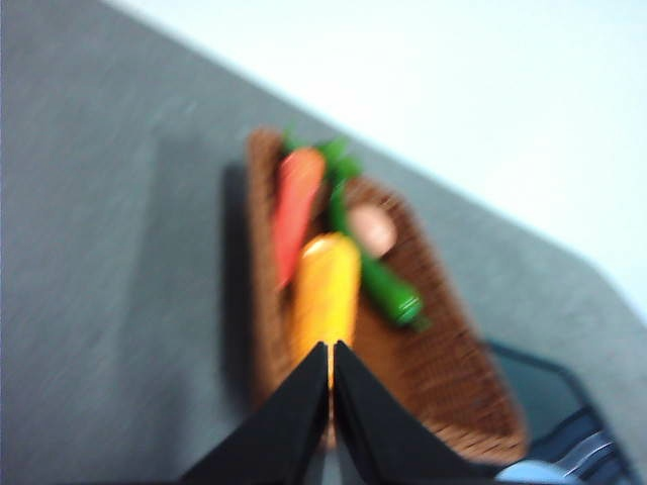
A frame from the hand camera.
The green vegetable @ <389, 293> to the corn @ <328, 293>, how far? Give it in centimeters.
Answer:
Approximately 10.2 cm.
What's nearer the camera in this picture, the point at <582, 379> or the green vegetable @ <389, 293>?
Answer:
The green vegetable @ <389, 293> is closest.
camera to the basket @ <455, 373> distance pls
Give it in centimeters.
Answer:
About 35.2 cm from the camera.
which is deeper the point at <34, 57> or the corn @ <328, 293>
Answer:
The point at <34, 57> is the more distant one.
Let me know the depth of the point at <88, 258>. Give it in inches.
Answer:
11.5 in, roughly.
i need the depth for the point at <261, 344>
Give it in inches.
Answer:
Around 9.5 in.
